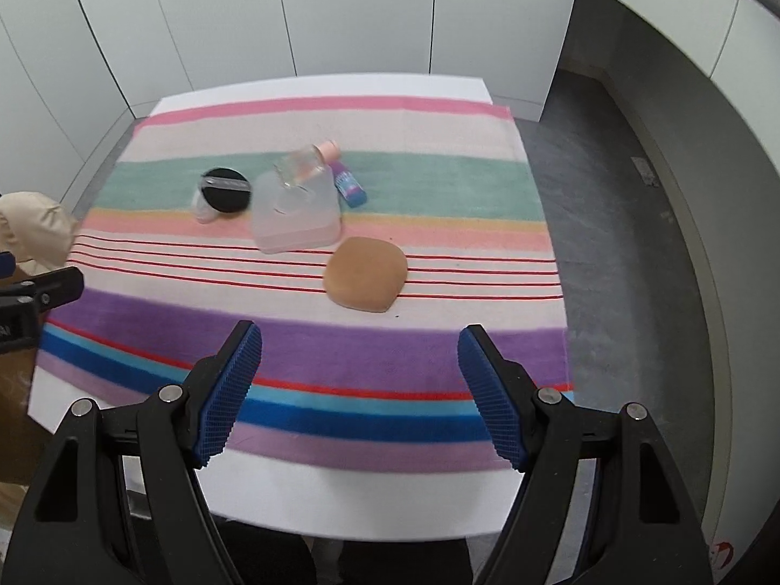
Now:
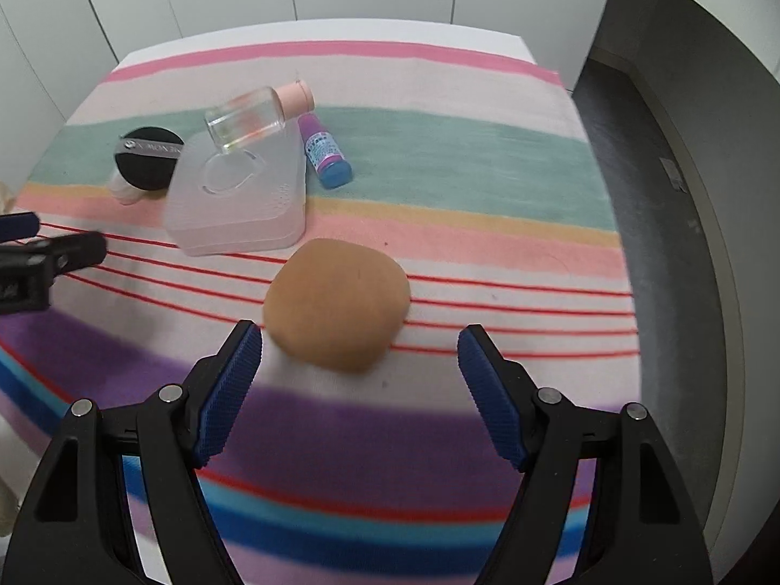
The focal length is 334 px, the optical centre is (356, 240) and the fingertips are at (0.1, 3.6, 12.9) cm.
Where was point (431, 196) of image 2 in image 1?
[418, 209]
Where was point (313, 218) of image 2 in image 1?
[345, 226]
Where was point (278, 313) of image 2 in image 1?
[332, 283]
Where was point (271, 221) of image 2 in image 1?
[321, 229]
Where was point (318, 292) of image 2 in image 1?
[355, 268]
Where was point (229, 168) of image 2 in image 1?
[291, 197]
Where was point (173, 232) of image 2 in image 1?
[257, 239]
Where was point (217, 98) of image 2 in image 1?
[261, 144]
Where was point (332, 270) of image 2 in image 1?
[362, 255]
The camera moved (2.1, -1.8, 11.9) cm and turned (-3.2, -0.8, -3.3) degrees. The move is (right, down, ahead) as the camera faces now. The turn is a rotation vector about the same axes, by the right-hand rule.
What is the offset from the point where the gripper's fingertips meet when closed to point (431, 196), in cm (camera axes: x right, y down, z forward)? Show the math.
In image 1: (418, 209)
Lens distortion: small
Without the rotation = (418, 209) rotated by (3.2, 0.8, 3.3) degrees = (425, 194)
Parallax in x = 425 - 431 = -6 px, too small to triangulate
Depth by eye: about 19.2 cm
Right of the camera = (x - centre x) * depth / focal length = (431 - 356) * 19.2 / 334 = 4.3 cm
Down from the camera = (y - centre y) * depth / focal length = (196 - 240) * 19.2 / 334 = -2.5 cm
Offset = (right, down, depth) - fingertips = (4.3, -2.5, 19.2) - (0.1, 3.6, 12.9) = (4.2, -6.1, 6.3) cm
Between the fingers? no
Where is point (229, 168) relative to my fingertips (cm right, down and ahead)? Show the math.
In image 1: (291, 197)
Lens distortion: too large to triangulate
Depth by eye: about 17.6 cm
Right of the camera: about -7.2 cm
Down from the camera: about -4.1 cm
Offset = (right, down, depth) - fingertips = (-7.2, -4.1, 17.6) - (0.1, 3.6, 12.9) = (-7.3, -7.7, 4.7) cm
Between the fingers? no
